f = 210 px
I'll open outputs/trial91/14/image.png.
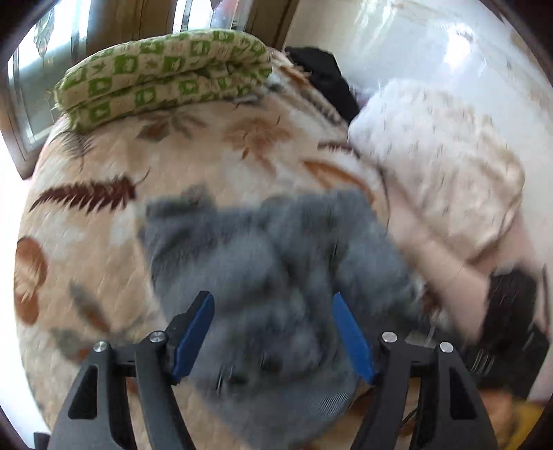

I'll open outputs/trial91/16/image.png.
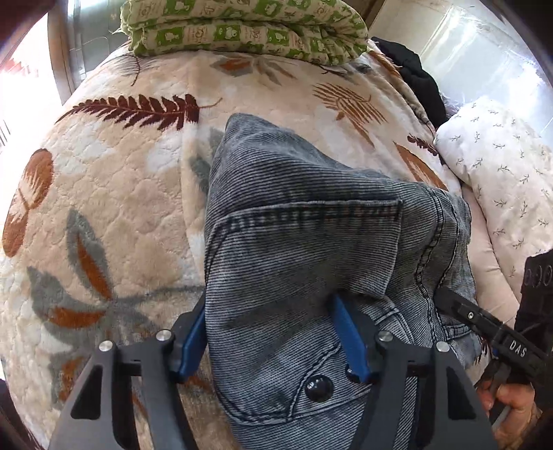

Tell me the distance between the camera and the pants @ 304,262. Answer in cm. approximately 8.7 centimetres
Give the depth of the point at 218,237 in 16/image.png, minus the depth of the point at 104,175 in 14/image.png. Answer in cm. -13.6 centimetres
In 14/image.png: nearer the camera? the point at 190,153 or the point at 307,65 the point at 190,153
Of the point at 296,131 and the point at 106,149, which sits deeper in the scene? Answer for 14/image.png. the point at 296,131
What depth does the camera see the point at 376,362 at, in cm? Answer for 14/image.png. approximately 6.3 centimetres
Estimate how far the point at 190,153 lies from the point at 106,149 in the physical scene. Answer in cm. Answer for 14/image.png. approximately 15.2 centimetres
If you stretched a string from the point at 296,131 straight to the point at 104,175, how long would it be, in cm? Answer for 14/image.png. approximately 35.4 centimetres
